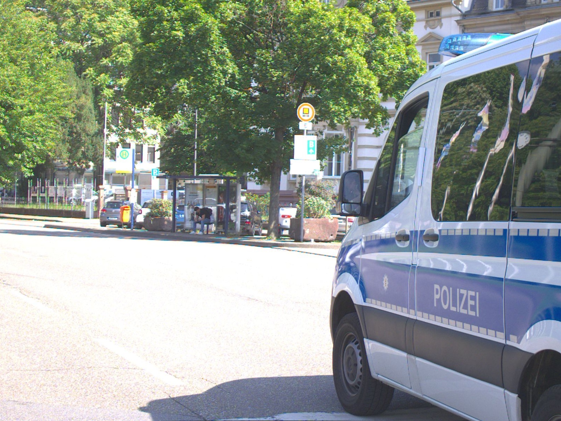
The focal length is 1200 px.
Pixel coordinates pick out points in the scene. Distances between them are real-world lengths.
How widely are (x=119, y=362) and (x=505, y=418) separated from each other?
18.5ft

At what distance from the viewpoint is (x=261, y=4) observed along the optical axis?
3972 centimetres

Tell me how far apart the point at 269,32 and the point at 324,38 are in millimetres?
2995

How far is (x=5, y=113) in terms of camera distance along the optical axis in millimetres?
76261

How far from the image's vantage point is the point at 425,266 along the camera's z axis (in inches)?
267

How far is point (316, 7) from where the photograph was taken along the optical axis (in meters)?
38.1

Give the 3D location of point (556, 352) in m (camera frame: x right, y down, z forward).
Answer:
(1.17, 0.60, 5.12)

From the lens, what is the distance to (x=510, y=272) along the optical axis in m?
5.67

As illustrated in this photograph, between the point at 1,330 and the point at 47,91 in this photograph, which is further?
the point at 47,91

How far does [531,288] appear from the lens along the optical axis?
17.9 feet

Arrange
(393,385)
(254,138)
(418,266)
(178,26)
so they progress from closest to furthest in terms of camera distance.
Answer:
(418,266), (393,385), (178,26), (254,138)

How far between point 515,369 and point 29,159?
73199 millimetres

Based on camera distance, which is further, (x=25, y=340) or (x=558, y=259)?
(x=25, y=340)

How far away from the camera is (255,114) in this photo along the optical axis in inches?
1600

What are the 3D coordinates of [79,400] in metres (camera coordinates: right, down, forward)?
(-1.49, 1.40, 8.88)

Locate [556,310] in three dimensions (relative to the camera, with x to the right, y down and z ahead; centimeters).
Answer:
(120, 43, 525)

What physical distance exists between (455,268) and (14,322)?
8.49 meters

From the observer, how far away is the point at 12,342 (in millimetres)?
12018

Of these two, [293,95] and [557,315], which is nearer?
[557,315]

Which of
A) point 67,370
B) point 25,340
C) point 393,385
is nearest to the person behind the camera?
point 393,385

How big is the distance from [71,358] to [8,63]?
226ft

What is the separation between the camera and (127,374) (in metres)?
10.1

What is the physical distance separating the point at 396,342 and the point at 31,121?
2727 inches
